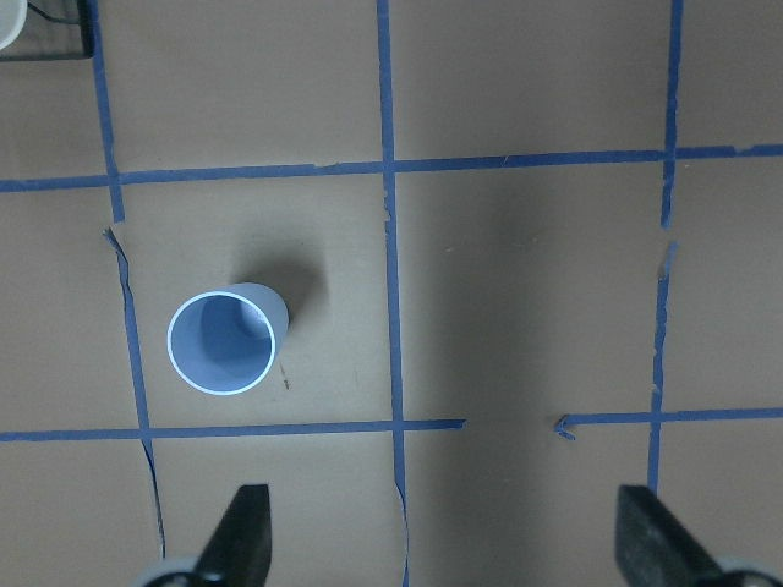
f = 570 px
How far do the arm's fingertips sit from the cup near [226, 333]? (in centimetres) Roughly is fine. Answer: 38 centimeters
